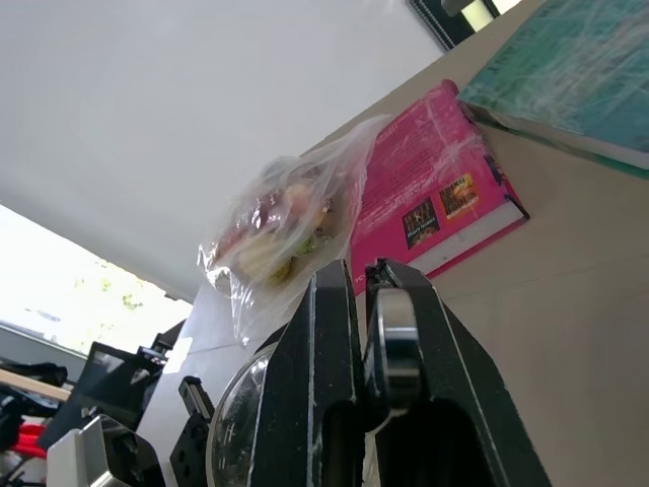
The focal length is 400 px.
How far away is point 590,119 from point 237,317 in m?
0.336

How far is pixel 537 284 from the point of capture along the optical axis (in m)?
0.274

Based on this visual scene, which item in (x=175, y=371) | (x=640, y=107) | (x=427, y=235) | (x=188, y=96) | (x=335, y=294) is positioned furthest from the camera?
(x=188, y=96)

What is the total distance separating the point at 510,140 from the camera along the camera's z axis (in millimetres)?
366

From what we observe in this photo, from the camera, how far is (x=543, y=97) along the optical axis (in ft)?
1.049

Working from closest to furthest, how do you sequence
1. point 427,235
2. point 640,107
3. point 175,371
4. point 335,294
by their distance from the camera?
point 335,294 < point 640,107 < point 427,235 < point 175,371

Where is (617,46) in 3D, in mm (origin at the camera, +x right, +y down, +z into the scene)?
(220, -146, 291)

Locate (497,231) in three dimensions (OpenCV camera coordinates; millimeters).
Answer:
(141, -9, 314)

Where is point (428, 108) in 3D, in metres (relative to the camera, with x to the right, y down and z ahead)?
(0.125, -0.154, 0.453)

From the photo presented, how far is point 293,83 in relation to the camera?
783mm

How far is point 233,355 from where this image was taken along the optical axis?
0.529 m

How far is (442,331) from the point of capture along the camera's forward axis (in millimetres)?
69

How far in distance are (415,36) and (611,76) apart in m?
0.470

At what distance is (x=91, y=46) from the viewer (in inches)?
32.21

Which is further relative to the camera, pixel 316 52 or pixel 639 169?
pixel 316 52

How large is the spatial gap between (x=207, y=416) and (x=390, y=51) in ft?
2.231

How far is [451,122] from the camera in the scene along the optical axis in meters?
0.402

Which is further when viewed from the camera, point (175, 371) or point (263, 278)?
point (175, 371)

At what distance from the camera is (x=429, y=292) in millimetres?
78

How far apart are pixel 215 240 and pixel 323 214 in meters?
0.241

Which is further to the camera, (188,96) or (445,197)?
(188,96)

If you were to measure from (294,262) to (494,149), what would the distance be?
0.844ft

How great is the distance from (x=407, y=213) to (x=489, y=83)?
0.494ft
